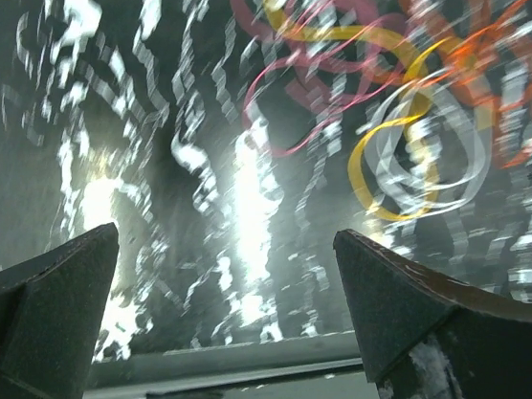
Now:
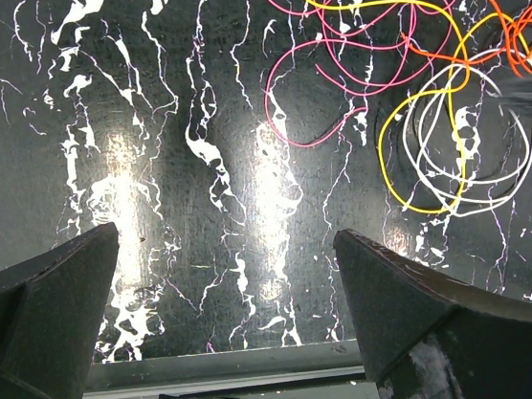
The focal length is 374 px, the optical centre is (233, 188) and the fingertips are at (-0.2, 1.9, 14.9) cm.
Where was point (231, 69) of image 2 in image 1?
[211, 88]
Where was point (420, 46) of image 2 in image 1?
[382, 66]
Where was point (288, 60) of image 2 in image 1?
[263, 80]
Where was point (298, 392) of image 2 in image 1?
[278, 387]
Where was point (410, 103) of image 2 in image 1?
[376, 115]
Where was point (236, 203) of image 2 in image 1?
[218, 207]
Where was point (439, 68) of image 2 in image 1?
[400, 84]
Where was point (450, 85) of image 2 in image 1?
[412, 99]
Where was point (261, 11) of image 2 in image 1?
[239, 37]
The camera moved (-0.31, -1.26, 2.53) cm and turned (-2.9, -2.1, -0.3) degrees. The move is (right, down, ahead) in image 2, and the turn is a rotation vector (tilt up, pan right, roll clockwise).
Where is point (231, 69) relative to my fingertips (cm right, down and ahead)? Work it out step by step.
Match in image 1: (211, 88)
Lens distortion: small
Corrected for the turn = (211, 88) rotated by (2.9, 2.1, 0.3) degrees = (225, 68)
Shift in x = 225 − 231 = -6 px, too small to triangulate
Estimated depth ≈ 27.9 cm
Right of the camera = (x − centre x) × depth ÷ focal length = (231 − 233) × 27.9 ÷ 374 = -0.1 cm
Down from the camera = (y − centre y) × depth ÷ focal length = (69 − 188) × 27.9 ÷ 374 = -8.9 cm
Offset = (right, down, depth) − fingertips = (-0.1, -8.9, 27.9) − (-0.2, 1.9, 14.9) = (0.1, -10.8, 13.0) cm
Between the fingers? no
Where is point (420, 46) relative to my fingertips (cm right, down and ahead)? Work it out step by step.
Match in image 1: (382, 66)
Lens distortion: small, but the shift is too small to rely on once the turn is undone
Estimated depth ≈ 29.1 cm
Right of the camera ≈ 14.7 cm
Down from the camera ≈ -11.2 cm
Offset = (right, down, depth) − fingertips = (14.7, -11.2, 29.1) − (-0.2, 1.9, 14.9) = (14.9, -13.1, 14.2) cm
Between the fingers? no
